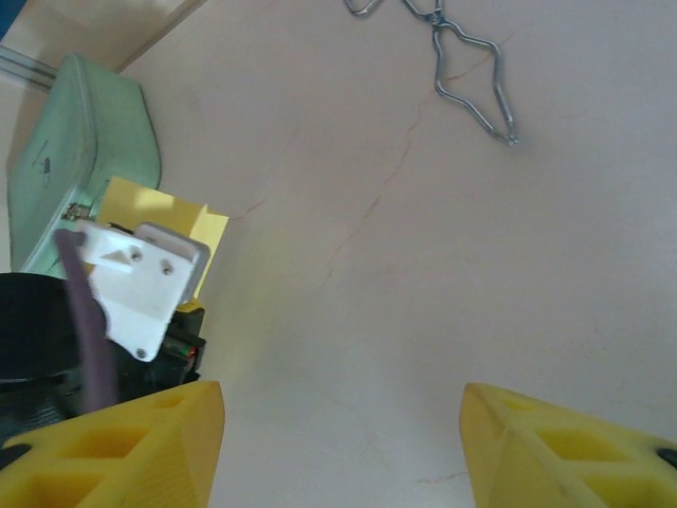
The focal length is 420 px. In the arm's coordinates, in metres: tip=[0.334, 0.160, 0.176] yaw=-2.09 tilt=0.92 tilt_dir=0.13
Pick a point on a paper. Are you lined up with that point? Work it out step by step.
Paper: at (159, 207)
Going straight down, the gripper lands at: (533, 370)
Offset right in the picture ≈ -0.180 m
Offset up in the picture ≈ 0.096 m
Picture right, in the arm's axes = (cos(yaw), sin(yaw)) = (cos(-2.09), sin(-2.09)) = (-0.496, -0.868)
Picture up, in the arm's axes = (-sin(yaw), cos(yaw)) = (0.868, -0.496)
Move = offset right × picture right + offset up × picture up = -0.180 × (-0.496, -0.868) + 0.096 × (0.868, -0.496) = (0.173, 0.109) m
Target = tip + move = (0.334, 0.160) + (0.173, 0.109) = (0.507, 0.269) m
Distance to move = √(0.173² + 0.109²) = 0.204 m
Lined up (within 0.02 m)? 0.204 ≥ 0.02, so no
